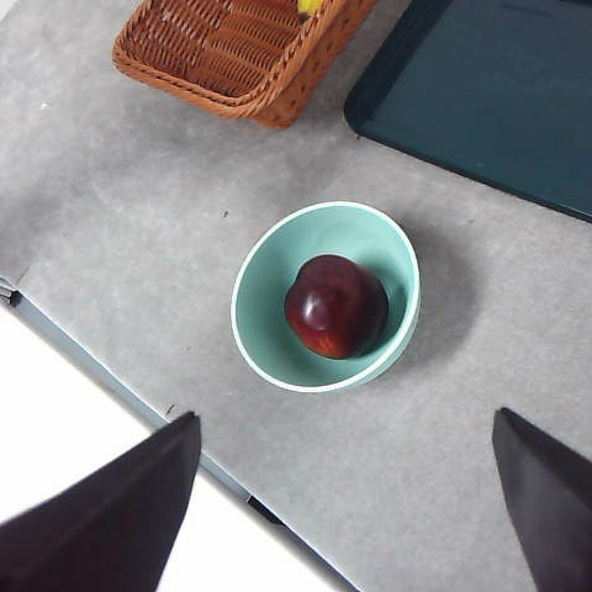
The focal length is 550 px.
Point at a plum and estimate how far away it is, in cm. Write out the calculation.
Pixel: (336, 305)
Opposite edges: (292, 284), (381, 333)
Apparent span = sqrt((381 - 292)**2 + (333 - 284)**2) = 102 px
True span ~ 6.3 cm
Depth = focal length * true span / apparent span = 550 * 6.3 / 102 = 34.0 cm
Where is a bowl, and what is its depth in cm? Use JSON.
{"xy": [265, 278], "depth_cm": 37.4}
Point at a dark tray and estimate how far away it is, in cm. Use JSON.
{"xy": [559, 111], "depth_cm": 37.0}
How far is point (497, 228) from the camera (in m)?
0.362
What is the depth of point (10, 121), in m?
0.607
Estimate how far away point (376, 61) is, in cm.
44.4
